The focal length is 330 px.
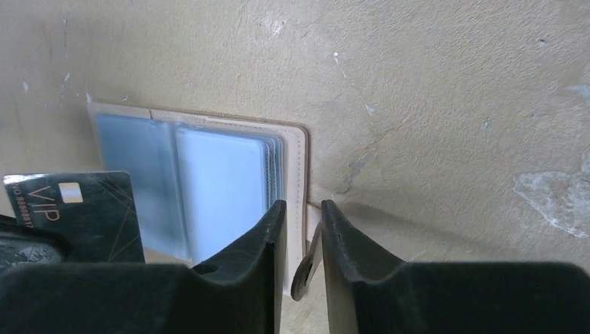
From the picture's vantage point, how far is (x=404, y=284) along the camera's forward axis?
0.122 feet

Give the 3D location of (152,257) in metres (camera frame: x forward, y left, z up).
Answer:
(0.248, 0.108, -0.069)

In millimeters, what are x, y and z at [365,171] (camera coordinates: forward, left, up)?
(151, -33, -2)

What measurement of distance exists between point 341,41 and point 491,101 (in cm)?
6.4

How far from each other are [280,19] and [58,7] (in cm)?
15.7

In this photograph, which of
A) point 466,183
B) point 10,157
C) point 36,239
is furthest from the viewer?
point 10,157

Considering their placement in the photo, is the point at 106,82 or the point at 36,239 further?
the point at 106,82

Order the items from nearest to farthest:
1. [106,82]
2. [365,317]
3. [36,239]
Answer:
[365,317]
[36,239]
[106,82]

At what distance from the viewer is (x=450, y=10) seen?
11.7 centimetres

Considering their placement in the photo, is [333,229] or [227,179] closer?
[333,229]

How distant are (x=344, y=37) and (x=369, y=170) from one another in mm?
59

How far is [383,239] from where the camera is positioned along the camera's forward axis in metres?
0.16

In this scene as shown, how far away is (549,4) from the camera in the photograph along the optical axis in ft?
0.34

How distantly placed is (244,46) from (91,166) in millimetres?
165

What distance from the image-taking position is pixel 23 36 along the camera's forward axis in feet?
0.76

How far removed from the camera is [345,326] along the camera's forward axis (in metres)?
0.07

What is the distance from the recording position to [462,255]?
0.14m

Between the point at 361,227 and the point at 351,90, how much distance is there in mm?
67

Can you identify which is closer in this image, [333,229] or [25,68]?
[333,229]

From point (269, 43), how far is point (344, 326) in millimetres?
126

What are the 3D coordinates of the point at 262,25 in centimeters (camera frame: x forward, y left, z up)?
(15.1, 1.5, 6.5)

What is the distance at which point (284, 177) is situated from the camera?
172 millimetres

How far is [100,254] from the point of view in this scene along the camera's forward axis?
0.18m
